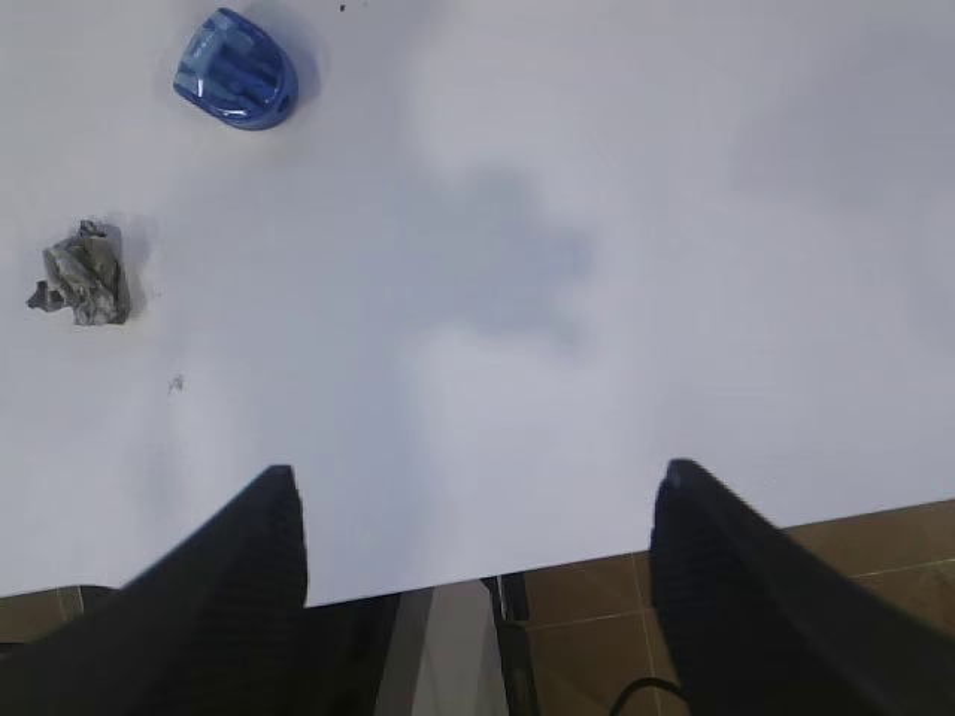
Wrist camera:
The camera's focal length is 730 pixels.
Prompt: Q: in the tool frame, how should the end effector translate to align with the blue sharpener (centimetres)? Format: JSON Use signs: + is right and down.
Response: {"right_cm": -8.2, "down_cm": -4.9}

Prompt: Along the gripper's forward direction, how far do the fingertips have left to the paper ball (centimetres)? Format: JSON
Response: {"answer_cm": 15.7}

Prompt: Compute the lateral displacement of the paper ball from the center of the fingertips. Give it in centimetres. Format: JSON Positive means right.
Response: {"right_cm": -13.8}

